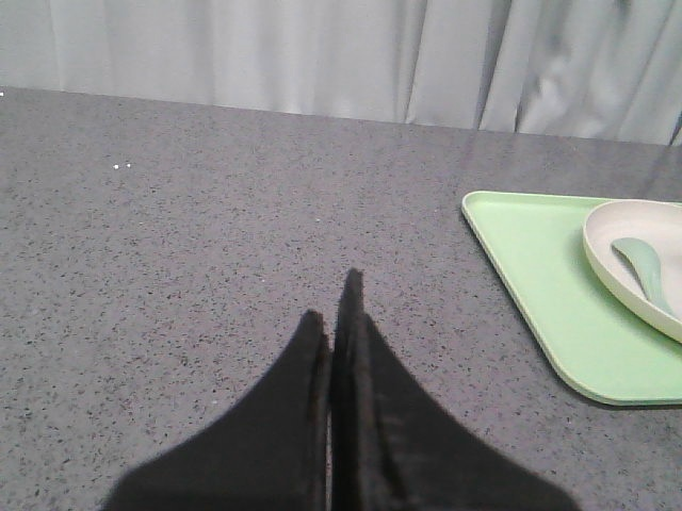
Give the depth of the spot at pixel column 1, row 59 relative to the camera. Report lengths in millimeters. Estimated at 618mm.
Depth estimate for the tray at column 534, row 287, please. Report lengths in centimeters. It's roughly 44.3cm from the lens.
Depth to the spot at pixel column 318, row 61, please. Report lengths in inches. Depth: 26.2in.
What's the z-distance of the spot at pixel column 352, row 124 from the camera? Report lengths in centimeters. Estimated at 69.4cm.
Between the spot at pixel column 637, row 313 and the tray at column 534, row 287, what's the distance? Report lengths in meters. Best guess: 0.077m.
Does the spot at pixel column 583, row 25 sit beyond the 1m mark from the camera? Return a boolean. False
